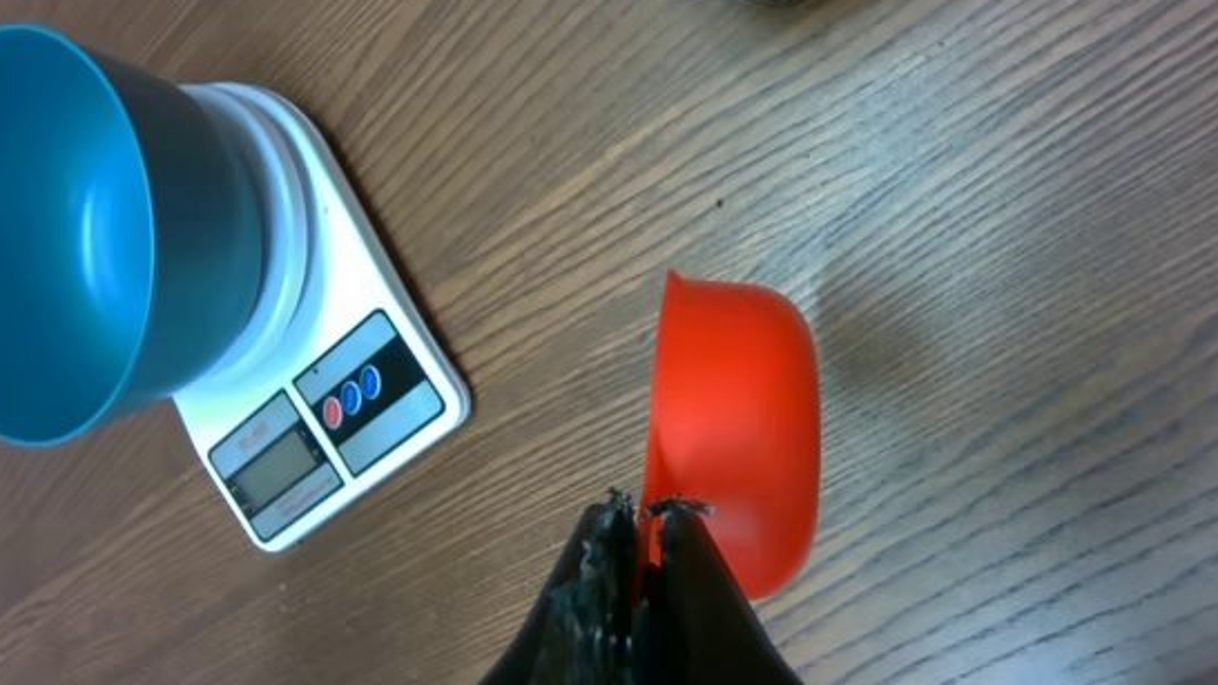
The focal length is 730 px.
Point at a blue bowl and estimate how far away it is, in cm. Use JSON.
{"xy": [110, 242], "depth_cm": 36.1}
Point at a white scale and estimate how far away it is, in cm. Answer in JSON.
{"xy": [333, 393], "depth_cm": 33.8}
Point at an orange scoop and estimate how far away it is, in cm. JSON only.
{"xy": [735, 436], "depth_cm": 13.3}
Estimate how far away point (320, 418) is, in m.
0.343
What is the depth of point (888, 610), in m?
0.267
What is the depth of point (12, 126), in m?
0.327
